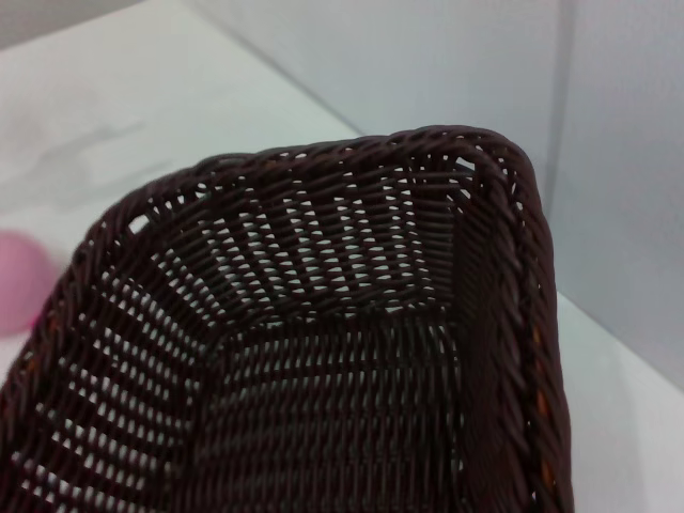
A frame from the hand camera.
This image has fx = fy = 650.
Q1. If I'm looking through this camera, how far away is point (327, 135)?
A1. Estimated at 54.0 cm.

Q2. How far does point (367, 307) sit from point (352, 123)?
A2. roughly 19.8 cm

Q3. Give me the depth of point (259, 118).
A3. Its depth is about 56.2 cm.

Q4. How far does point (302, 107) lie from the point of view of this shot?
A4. The depth is 57.1 cm.

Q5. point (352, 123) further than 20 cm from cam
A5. Yes.

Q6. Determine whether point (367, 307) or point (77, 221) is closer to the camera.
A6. Point (367, 307) is the nearer one.

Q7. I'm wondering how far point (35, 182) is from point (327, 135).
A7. That's roughly 23.6 cm.

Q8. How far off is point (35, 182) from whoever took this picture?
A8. Estimated at 52.0 cm.

